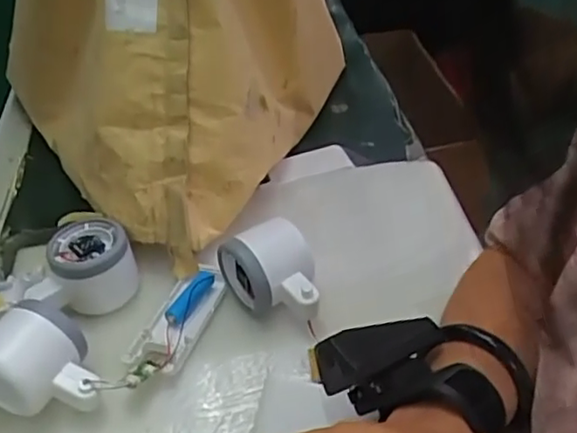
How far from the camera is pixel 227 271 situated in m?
0.464

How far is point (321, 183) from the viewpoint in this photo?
58.0 cm

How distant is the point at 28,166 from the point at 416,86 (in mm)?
875

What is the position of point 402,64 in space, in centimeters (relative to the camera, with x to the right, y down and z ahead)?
(23.3, -31.1, 125.4)

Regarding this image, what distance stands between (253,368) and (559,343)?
0.660ft

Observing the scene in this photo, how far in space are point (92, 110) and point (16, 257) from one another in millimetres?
150

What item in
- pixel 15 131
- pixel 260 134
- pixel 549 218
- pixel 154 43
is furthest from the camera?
pixel 15 131

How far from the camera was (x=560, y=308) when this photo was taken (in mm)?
306

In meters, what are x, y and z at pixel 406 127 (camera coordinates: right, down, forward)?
(0.124, -0.094, 0.645)

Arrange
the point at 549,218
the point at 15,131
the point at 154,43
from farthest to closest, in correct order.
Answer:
the point at 15,131 → the point at 154,43 → the point at 549,218

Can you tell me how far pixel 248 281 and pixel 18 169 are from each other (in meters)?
0.318

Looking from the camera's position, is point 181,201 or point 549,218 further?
point 181,201

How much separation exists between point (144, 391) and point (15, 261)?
20.1 cm

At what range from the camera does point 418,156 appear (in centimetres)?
59.8

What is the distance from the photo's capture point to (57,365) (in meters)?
0.393

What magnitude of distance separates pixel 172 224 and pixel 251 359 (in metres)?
0.126

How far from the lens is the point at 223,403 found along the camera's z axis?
404mm

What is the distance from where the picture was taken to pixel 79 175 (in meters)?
0.533

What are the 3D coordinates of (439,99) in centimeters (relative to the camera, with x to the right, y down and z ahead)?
(33.6, -26.1, 136.7)

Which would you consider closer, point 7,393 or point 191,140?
point 7,393

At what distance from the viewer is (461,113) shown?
143.6cm

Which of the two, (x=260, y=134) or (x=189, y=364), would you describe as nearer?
(x=189, y=364)

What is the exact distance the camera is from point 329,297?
451mm
